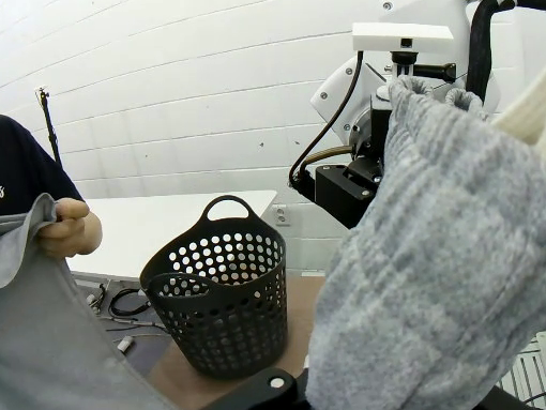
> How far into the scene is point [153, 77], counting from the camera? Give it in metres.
1.819 metres.
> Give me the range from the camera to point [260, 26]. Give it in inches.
62.9 inches.
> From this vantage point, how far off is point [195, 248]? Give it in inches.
28.4 inches.
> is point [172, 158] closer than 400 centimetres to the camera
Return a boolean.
True
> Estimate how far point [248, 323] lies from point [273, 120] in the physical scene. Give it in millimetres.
1283 millimetres.
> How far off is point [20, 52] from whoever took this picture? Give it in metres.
2.016 metres.
